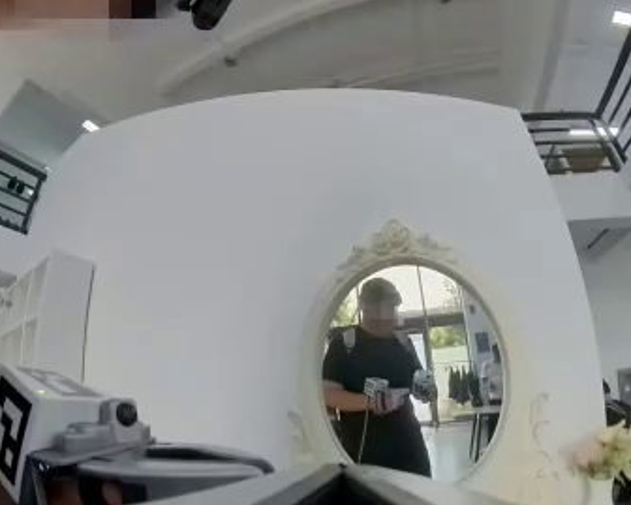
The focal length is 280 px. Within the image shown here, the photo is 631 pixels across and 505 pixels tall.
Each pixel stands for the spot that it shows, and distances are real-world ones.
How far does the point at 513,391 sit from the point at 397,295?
1.184 feet

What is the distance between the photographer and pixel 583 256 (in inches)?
100.81

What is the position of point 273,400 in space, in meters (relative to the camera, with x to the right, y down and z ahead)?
(-0.118, 0.371, 0.659)

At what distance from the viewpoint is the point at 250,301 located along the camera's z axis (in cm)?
80.6

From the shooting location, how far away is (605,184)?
5.941 feet

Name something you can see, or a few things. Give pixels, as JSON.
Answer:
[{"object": "mirror", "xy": [410, 367]}]

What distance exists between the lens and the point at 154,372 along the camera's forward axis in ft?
2.839

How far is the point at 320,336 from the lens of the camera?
68.2 cm

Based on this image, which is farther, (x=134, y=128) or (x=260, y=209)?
(x=134, y=128)

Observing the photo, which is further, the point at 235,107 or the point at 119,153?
the point at 119,153

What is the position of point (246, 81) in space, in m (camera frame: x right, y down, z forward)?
(-1.046, -2.573, 4.179)

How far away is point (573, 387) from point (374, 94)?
1.111 metres

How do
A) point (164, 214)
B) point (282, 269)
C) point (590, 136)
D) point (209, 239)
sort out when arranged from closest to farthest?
1. point (282, 269)
2. point (209, 239)
3. point (164, 214)
4. point (590, 136)

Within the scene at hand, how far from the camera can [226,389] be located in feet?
2.367

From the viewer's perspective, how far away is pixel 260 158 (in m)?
1.056

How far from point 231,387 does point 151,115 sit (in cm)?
172.0

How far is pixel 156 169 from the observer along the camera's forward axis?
1.324m

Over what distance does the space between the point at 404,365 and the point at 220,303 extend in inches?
22.25
